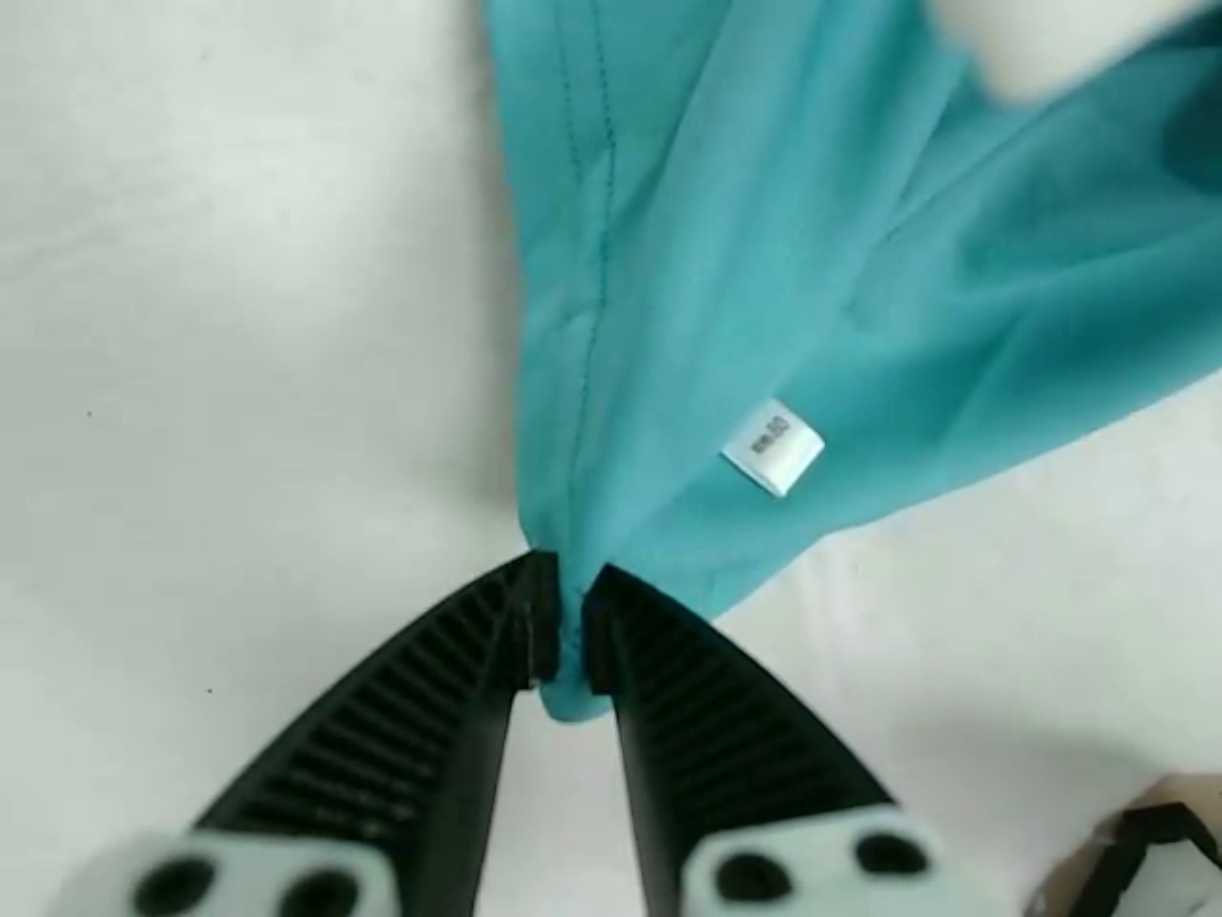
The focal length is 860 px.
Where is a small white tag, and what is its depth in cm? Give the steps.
Position in the image: (774, 444)
Endpoints: (750, 477), (798, 417)
Size in pixels = √((798 − 750)² + (477 − 417)²) = 77 px
True size ≈ 1.5 cm
Distance = focal length × true size ÷ size in pixels = 860 × 1.5 ÷ 77 = 16.8 cm
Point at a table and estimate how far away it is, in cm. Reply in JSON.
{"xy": [231, 287], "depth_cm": 19.4}
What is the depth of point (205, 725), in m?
0.234
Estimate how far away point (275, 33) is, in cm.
17.6
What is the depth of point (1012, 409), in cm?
16.5
